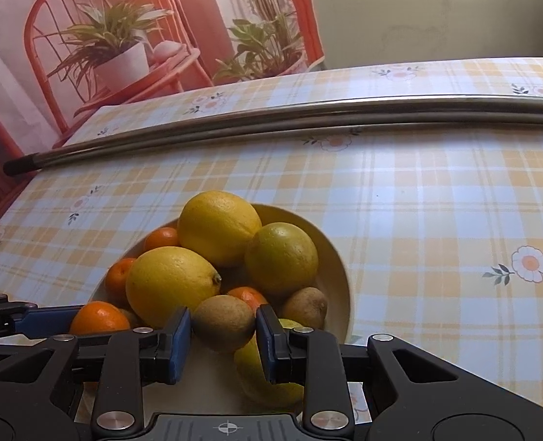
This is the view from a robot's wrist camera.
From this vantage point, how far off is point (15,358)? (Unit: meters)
0.066 meters.
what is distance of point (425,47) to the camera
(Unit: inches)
48.2 inches.
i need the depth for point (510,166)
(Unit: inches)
10.5 inches.
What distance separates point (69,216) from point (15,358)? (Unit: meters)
0.391 meters.
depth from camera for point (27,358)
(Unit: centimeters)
6.8 centimeters.
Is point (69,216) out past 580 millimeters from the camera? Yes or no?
No.
